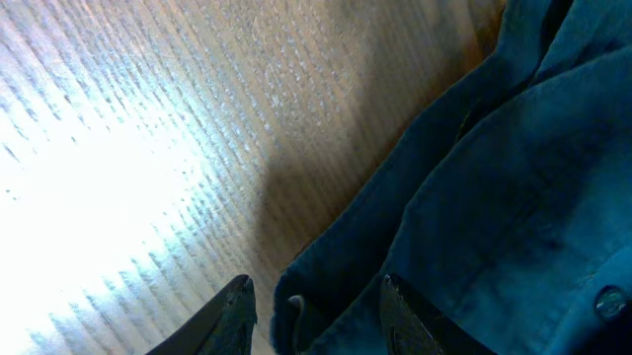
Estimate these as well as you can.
(1) Taking depth into account, what's the distance between the surface at column 308, row 303 and the surface at column 239, row 204? I need it in millimeters.
Solution: It's about 47 mm.
(2) Determine the distance from the surface at column 73, row 65 to the surface at column 377, row 173. I need it in millimeters.
Solution: About 108 mm.
(3) What depth would a depth sensor at the camera report for the surface at column 338, row 36? I need it in millimeters.
Solution: About 114 mm.
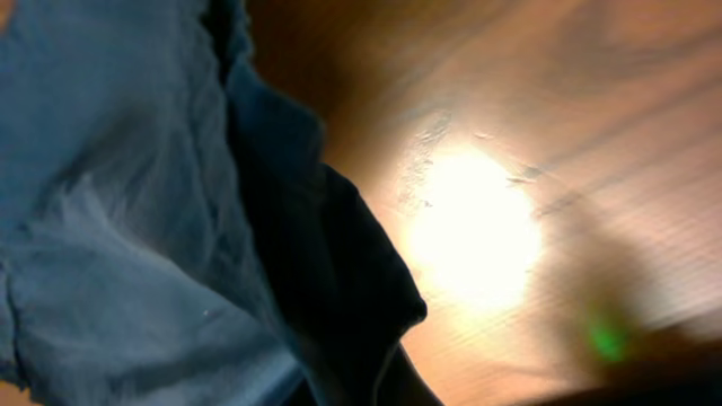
(4) Taking depth into account, what's the distance between the surface at column 422, row 135 and the surface at column 548, row 324? I need it in millimeters.
Solution: It's about 134 mm.
(5) Determine the distance from the surface at column 551, row 108 to the surface at column 422, row 284. I need it in millimeters.
Solution: About 116 mm.
(6) What depth would a depth sensor at the camera report for the surface at column 548, row 324? I need it in millimeters.
Solution: About 210 mm.
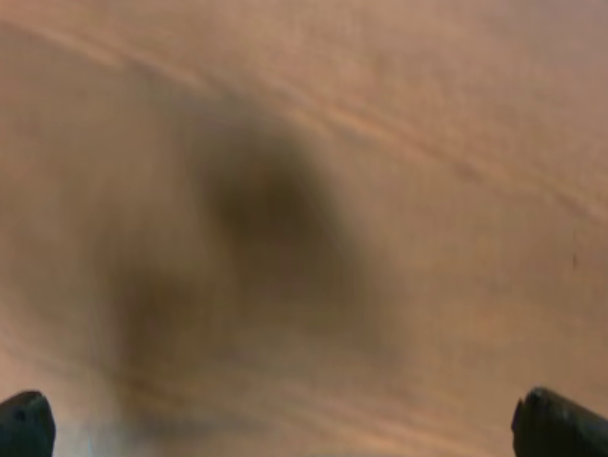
(7) Taking depth into account, what's the distance between the surface at column 97, row 148 and the surface at column 314, row 219? I need it in millimeters.
Solution: It's about 131 mm.
(8) Determine the distance from the surface at column 452, row 67 to the surface at column 476, row 158. I need it in millimeters.
Solution: About 75 mm.
(9) What depth would a depth sensor at the camera report for the surface at column 452, row 67? I need it in millimeters.
Solution: About 370 mm.
